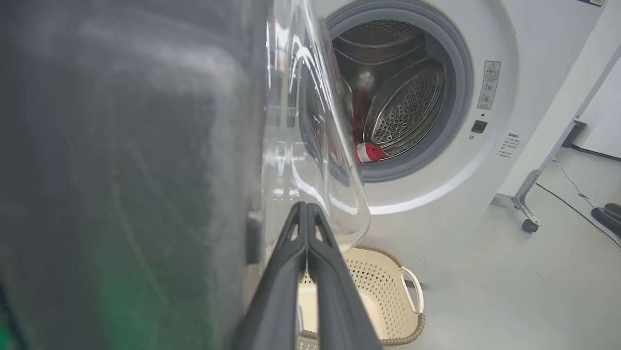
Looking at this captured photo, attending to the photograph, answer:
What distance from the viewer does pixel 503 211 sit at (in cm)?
109.6

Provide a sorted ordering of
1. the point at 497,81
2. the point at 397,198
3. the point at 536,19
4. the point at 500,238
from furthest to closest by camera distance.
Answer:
the point at 500,238
the point at 397,198
the point at 497,81
the point at 536,19

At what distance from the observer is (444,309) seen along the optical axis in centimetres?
60.7

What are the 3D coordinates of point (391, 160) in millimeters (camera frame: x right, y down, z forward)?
(172, -58, 503)

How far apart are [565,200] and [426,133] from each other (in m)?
1.499

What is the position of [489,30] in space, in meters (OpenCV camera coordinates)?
(0.272, -0.239, 0.343)

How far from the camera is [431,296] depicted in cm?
63.4

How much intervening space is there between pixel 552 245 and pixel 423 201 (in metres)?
0.890

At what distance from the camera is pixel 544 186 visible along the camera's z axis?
4.588 feet

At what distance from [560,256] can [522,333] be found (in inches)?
20.29

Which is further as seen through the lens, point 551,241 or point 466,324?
point 551,241

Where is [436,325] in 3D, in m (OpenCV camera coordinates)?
(0.306, 0.337, 0.564)

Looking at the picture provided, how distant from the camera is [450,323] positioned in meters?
0.575

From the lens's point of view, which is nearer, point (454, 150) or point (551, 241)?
point (454, 150)

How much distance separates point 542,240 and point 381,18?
1133 millimetres

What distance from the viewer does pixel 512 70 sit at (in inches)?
14.18

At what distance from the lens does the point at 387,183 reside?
0.503 m

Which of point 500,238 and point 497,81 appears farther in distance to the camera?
point 500,238

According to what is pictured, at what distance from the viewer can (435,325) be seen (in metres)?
0.564

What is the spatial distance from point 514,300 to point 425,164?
0.560 meters

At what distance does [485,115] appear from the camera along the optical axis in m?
0.407

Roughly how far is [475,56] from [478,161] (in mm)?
186

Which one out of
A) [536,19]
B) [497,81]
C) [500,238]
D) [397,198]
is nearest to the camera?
[536,19]
